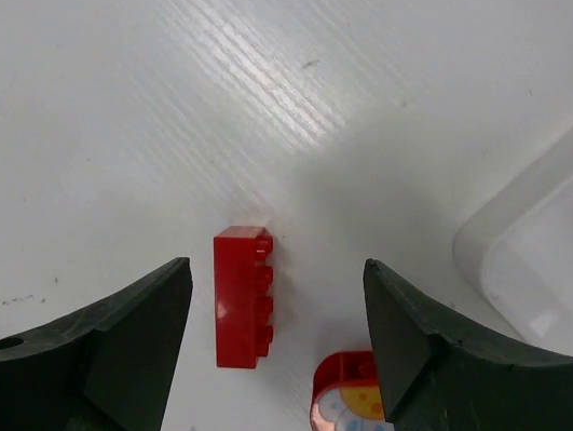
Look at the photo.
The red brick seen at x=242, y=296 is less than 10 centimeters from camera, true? No
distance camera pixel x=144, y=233 Approx. 23.0 centimeters
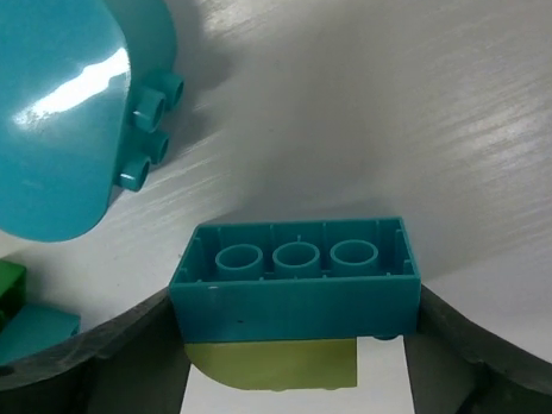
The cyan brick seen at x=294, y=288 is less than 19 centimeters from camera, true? Yes
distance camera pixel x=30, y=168 Approx. 10.8 centimeters
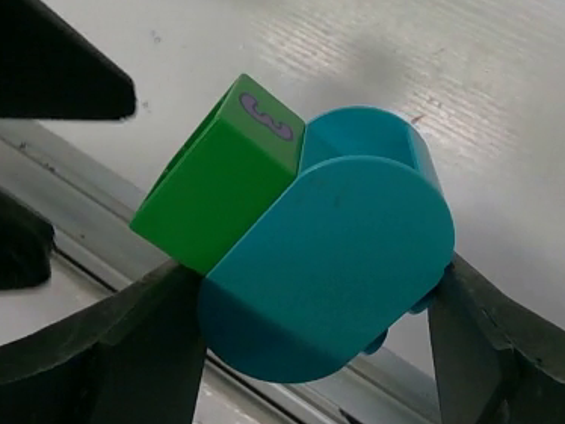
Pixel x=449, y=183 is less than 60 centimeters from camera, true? Yes
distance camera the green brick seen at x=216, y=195 Approx. 11.8 centimeters
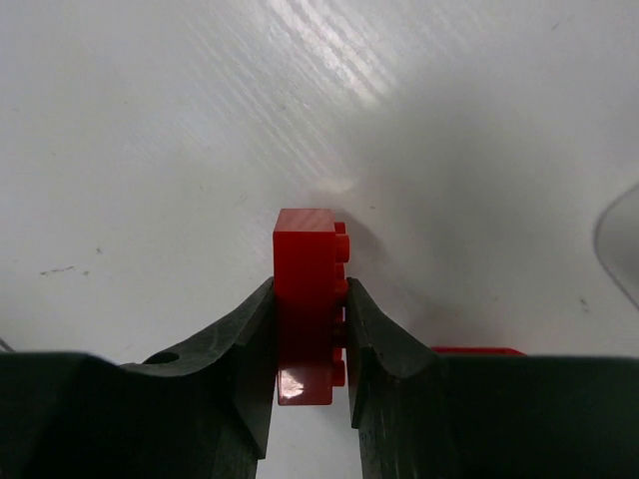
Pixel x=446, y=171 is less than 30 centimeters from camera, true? Yes
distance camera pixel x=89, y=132 Approx. 17.0 centimeters
